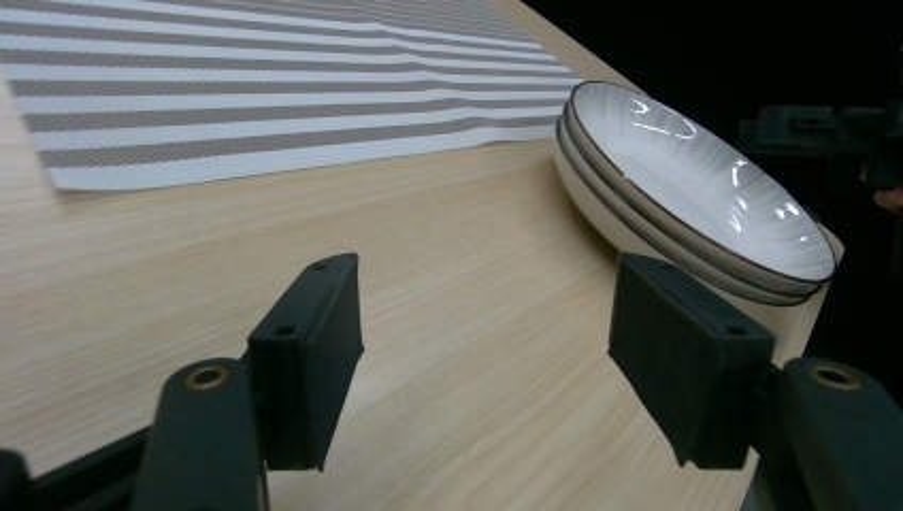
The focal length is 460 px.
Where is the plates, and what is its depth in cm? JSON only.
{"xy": [706, 179], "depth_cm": 32.8}
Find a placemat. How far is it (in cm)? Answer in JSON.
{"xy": [265, 96], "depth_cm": 23.5}
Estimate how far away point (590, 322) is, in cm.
21.7
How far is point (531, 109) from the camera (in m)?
0.364
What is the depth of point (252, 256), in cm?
16.6
